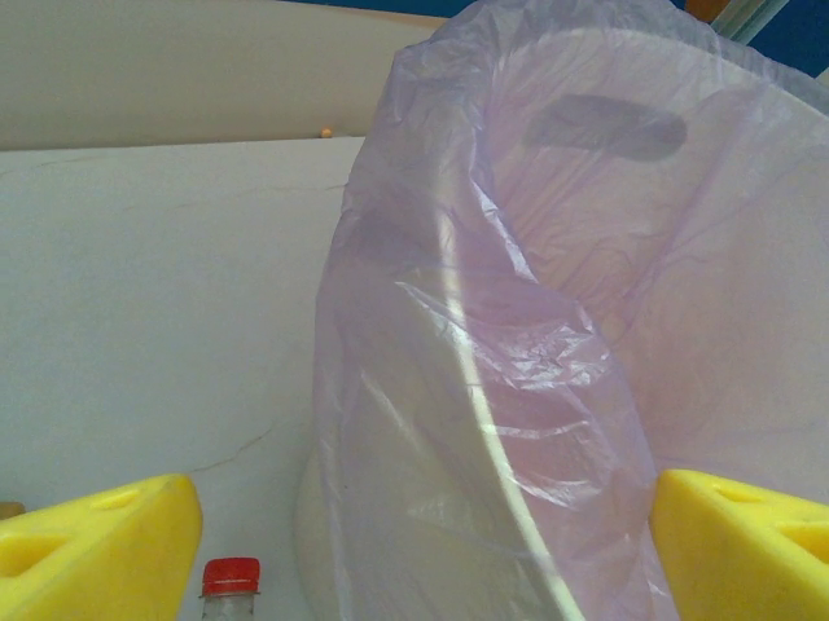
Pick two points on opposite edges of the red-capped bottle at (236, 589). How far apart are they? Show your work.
Actual size ≈ 2.9 cm
Edge pixels: (202, 589), (257, 589)
Size in the image = 257 - 202 = 55 px
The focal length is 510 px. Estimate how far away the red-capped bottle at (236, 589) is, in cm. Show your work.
Distance = focal length * actual size / size in the image = 510 * 2.9 / 55 = 26.9 cm
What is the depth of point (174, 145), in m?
0.45
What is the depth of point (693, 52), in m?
0.20
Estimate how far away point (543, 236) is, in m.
0.27
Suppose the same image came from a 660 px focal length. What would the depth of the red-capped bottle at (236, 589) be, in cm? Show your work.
Distance = focal length * actual size / size in the image = 660 * 2.9 / 55 = 34.8 cm
